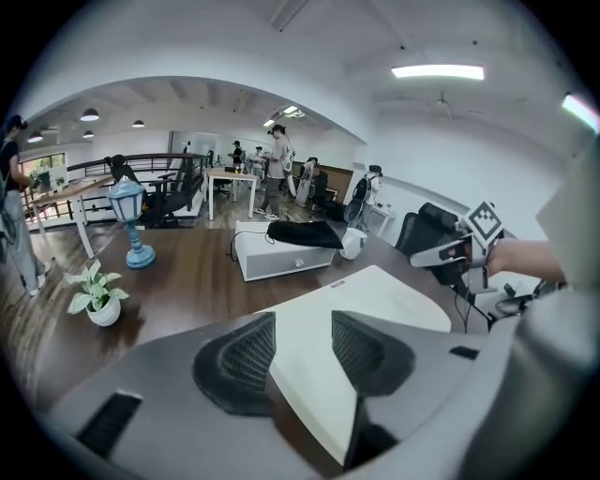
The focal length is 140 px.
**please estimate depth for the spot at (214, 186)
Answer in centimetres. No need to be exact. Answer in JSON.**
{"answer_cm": 318}

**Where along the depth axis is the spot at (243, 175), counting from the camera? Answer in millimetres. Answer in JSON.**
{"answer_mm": 2103}

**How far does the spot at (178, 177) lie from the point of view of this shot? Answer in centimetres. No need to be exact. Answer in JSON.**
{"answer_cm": 183}

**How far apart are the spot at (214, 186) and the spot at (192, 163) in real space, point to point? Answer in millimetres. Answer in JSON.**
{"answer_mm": 1578}

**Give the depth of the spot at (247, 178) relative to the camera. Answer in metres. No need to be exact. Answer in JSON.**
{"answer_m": 2.07}

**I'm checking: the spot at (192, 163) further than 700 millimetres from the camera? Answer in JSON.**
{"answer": true}

